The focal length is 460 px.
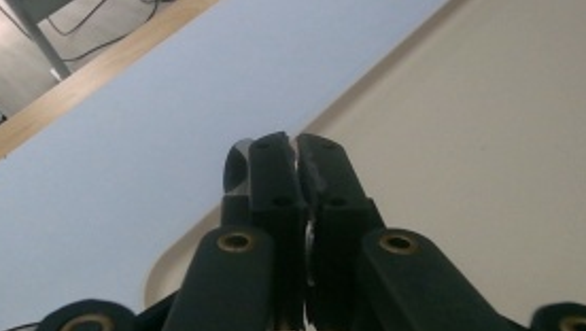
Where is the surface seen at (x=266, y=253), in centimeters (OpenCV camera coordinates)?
(-0.4, 1.4, 7.4)

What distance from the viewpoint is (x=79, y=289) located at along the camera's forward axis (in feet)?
0.892

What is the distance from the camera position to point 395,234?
82 millimetres

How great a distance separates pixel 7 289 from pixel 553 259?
31.7 centimetres

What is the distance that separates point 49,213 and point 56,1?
1.613 metres

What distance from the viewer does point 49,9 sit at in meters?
1.645

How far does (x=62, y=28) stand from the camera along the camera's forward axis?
2.245 m

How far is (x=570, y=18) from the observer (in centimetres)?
32.9

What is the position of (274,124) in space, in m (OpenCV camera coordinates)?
(-0.014, -0.029, 0.332)

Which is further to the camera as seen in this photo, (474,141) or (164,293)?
(474,141)

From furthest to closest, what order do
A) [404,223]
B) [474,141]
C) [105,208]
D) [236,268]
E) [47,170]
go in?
[47,170]
[105,208]
[474,141]
[404,223]
[236,268]

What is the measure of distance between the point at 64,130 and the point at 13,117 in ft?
0.418

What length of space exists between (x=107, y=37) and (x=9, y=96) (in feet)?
1.633

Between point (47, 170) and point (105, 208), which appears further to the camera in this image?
point (47, 170)

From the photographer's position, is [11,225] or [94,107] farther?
[94,107]

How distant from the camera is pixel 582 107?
0.903 ft

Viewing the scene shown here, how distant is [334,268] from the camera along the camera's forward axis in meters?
0.088

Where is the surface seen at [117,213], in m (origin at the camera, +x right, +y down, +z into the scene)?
(-0.121, 0.033, 0.309)

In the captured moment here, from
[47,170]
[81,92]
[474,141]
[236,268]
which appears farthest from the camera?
[81,92]

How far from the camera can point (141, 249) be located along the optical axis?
28.3 centimetres

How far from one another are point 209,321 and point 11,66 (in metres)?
2.434

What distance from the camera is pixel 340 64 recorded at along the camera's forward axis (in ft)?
1.177

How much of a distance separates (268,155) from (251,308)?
0.053 metres
